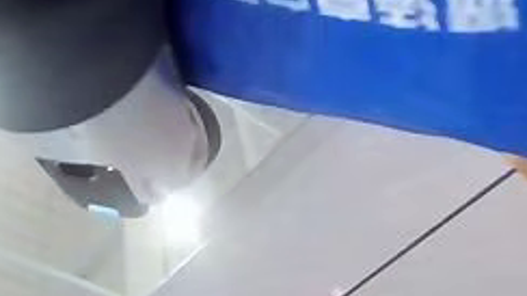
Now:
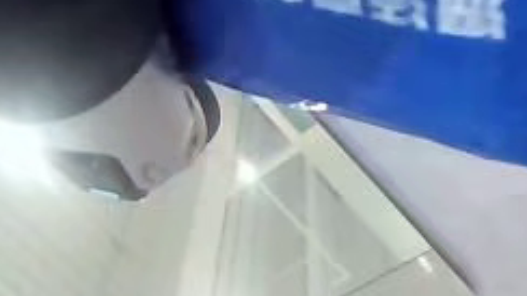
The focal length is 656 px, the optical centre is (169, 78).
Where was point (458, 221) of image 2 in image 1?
hidden
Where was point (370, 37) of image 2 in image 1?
on the gripper
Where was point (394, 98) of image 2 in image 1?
on the gripper
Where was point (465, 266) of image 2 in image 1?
hidden
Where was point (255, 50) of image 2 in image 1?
on the gripper
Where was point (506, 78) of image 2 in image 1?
on the gripper
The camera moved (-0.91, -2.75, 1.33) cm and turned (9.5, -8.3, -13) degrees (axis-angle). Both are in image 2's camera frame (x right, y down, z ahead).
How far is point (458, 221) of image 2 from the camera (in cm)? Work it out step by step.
In image 1: hidden, so can't triangulate
Depth by eye ≈ 53.0 cm
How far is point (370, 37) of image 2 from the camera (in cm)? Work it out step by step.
In image 1: it moves with the camera, so can't triangulate
Depth by eye ≈ 6.8 cm
